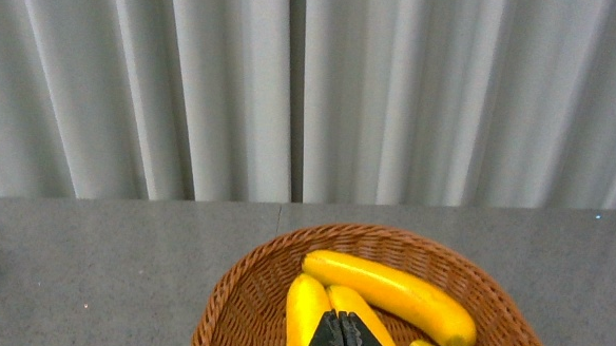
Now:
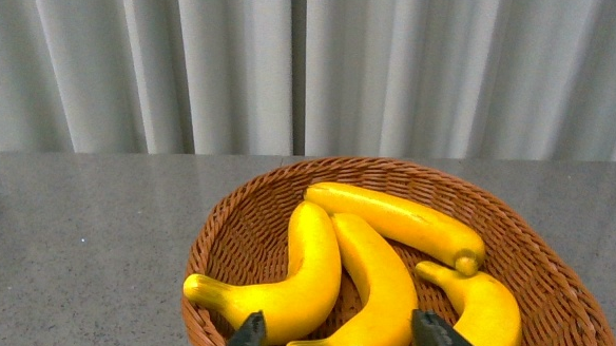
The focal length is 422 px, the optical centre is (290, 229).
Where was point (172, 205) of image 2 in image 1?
[173, 263]
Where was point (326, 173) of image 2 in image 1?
[323, 240]
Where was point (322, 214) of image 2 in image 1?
[318, 291]
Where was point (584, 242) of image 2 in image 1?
[575, 307]
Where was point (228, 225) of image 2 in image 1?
[228, 305]
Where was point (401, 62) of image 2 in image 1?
[397, 116]
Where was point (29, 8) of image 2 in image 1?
[32, 62]
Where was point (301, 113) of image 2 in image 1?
[299, 161]
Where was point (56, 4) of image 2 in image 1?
[59, 61]
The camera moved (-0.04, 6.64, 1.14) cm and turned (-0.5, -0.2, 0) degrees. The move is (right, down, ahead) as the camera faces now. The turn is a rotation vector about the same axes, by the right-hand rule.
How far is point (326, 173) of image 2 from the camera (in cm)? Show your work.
In image 1: (323, 240)
Lens distortion: small
With the camera's turn undone = (323, 240) rotated by (0.5, 0.2, 0) degrees = (324, 236)
Parallax in y = 236 - 173 = 63 px
Pixels from centre = 236 - 229 = 7 px
Depth = (focal length · move down - pixels from centre · move ahead) / parallax = (422 · 6.64 - 7 · 1.14) / 63 = (2802.08 - 7.98) / 63 = 2794.1 / 63 = 44.4 cm
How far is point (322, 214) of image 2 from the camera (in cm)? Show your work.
In image 1: (318, 291)
Lens distortion: small
With the camera's turn undone = (318, 291) rotated by (0.5, 0.2, 0) degrees = (319, 287)
Parallax in y = 287 - 214 = 73 px
Pixels from centre = 287 - 229 = 58 px
Depth = (focal length · move down - pixels from centre · move ahead) / parallax = (422 · 6.64 - 58 · 1.14) / 73 = (2802.08 - 66.12) / 73 = 2735.96 / 73 = 37.5 cm
